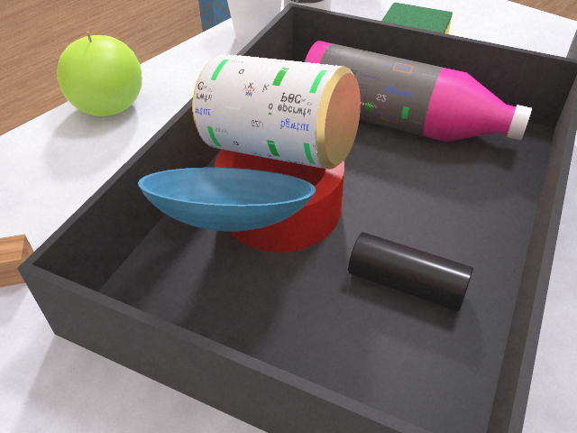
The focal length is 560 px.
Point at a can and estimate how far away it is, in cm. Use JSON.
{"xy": [278, 109], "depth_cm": 38.6}
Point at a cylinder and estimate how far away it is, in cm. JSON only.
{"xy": [410, 271], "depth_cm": 39.6}
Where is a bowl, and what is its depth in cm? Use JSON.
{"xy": [226, 192], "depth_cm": 42.4}
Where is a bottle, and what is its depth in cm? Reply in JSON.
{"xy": [423, 96], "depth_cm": 50.5}
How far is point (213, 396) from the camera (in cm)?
34.8
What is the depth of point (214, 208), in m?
0.325
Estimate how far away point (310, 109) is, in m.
0.375
